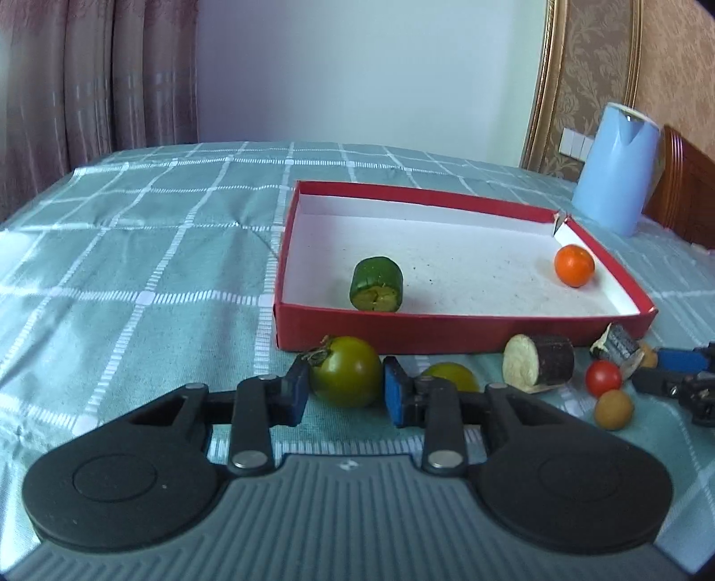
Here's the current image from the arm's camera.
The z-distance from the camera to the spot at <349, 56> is 94cm.
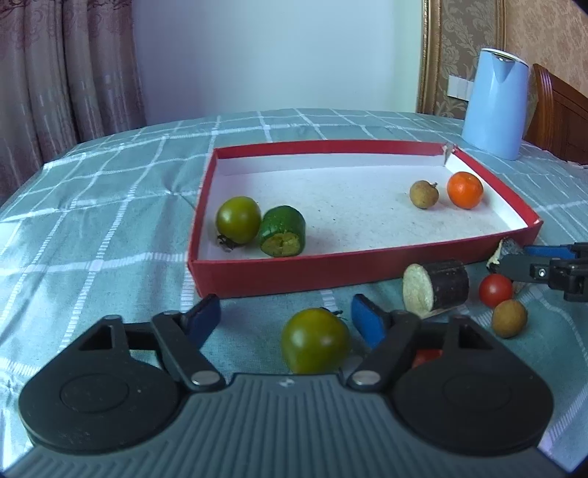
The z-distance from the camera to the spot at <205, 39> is 90cm.
